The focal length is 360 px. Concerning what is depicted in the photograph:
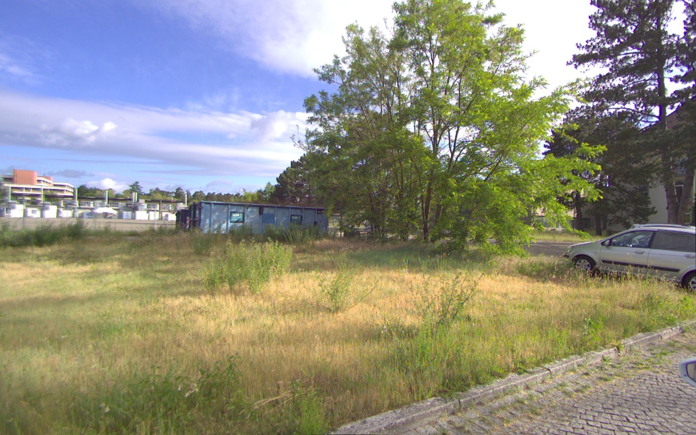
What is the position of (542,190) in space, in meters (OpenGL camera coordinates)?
(5.83, 0.87, -10.84)

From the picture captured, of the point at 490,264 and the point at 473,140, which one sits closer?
the point at 490,264

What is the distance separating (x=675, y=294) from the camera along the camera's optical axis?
284 inches

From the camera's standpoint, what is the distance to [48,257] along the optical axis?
33.3 ft

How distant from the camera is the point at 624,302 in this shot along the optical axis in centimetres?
666

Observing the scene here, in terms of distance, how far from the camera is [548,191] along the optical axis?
10969 millimetres

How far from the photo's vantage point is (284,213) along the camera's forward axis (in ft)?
58.7

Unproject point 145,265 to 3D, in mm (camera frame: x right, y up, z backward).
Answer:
(-5284, -1120, -9184)

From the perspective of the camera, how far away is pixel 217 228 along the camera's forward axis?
48.1 feet

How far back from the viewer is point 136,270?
8.65m

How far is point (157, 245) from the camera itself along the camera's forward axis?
41.7 feet

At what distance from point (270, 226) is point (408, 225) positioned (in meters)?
6.17

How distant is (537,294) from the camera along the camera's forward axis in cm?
709

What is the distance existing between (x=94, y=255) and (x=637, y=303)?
41.7 feet

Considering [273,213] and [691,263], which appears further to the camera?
[273,213]

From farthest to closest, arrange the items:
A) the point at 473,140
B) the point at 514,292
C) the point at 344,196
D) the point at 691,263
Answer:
the point at 344,196, the point at 473,140, the point at 691,263, the point at 514,292

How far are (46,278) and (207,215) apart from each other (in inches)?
334

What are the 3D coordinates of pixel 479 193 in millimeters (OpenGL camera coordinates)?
(3634, 735, -10068)

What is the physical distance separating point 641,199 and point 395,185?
47.6 meters

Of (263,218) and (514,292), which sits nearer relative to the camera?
(514,292)

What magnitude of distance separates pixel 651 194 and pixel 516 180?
49.3m

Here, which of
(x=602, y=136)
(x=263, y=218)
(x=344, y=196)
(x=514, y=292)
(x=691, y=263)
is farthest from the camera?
(x=602, y=136)

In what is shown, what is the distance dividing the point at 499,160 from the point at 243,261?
31.1ft
